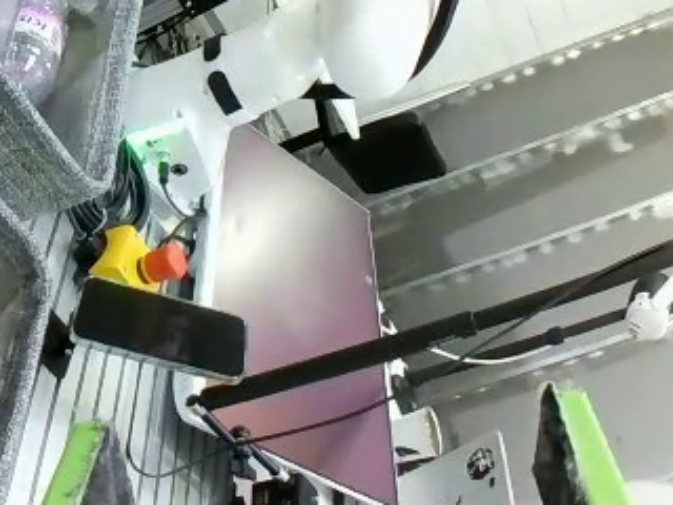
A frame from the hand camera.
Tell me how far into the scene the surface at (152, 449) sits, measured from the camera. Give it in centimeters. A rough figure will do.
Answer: 79 centimetres
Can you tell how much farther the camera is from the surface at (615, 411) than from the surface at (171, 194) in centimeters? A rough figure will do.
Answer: 191 centimetres
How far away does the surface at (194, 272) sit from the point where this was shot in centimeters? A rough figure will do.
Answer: 97 centimetres
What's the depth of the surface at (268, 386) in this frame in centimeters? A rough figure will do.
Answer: 71 centimetres
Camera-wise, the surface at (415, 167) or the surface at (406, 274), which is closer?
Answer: the surface at (415, 167)
